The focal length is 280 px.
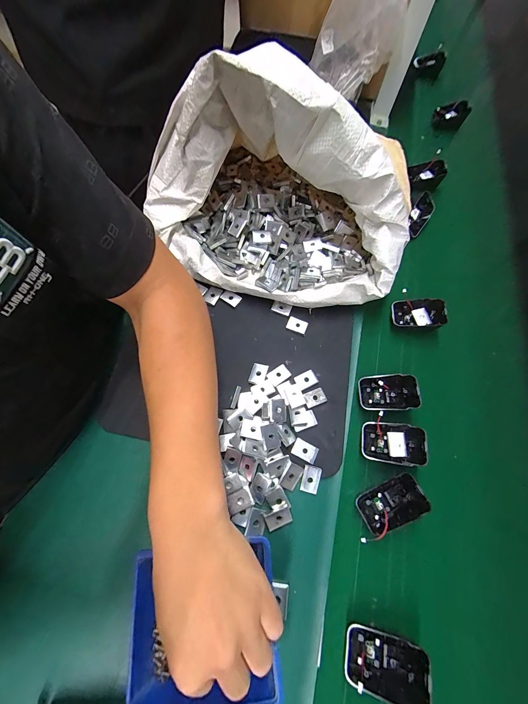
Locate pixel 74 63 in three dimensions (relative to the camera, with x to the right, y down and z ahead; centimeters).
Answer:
(-26.0, -39.5, 38.0)

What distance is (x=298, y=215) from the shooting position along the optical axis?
0.432 meters

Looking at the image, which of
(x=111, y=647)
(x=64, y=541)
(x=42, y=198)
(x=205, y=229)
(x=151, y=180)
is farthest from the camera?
(x=205, y=229)

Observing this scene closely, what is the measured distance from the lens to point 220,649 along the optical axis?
0.177 metres

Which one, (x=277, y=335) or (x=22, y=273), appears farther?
(x=277, y=335)

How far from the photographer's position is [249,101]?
1.002ft

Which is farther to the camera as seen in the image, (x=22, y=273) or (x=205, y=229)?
(x=205, y=229)

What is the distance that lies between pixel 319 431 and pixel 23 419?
0.967 ft

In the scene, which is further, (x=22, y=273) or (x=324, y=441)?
(x=324, y=441)

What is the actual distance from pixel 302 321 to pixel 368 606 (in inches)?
13.01

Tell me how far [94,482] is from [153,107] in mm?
510

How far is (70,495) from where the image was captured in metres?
0.310

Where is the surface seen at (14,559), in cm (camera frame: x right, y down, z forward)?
(-25.9, 21.5, 28.8)

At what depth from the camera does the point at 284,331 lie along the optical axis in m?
0.394

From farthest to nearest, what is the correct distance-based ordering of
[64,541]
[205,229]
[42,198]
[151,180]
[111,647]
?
[205,229], [151,180], [64,541], [111,647], [42,198]

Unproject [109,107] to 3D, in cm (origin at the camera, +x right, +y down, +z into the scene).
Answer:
(-22.9, -36.3, 41.1)

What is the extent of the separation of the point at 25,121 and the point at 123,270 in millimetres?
96

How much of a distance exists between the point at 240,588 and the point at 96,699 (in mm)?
205

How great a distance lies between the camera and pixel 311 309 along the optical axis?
0.410 m

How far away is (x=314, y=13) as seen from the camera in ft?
1.746

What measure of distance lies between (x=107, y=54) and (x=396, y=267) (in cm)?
47.5

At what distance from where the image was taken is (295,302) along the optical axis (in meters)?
0.392

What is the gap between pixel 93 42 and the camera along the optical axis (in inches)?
14.24
